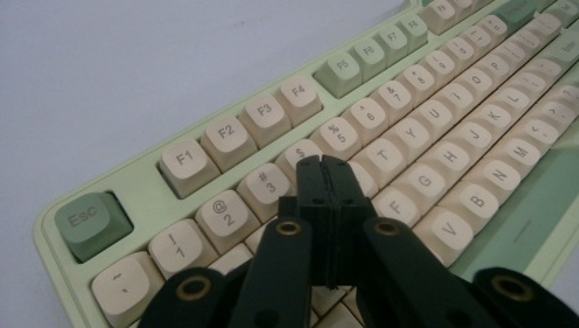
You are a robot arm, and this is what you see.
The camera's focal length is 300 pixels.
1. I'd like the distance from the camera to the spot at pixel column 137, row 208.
0.111 m
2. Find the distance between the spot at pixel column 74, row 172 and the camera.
0.150 m
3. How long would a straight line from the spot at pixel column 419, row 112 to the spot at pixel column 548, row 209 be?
0.064 m
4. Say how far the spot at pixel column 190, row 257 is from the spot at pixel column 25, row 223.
0.096 m
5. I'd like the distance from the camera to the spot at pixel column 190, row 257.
0.097 m
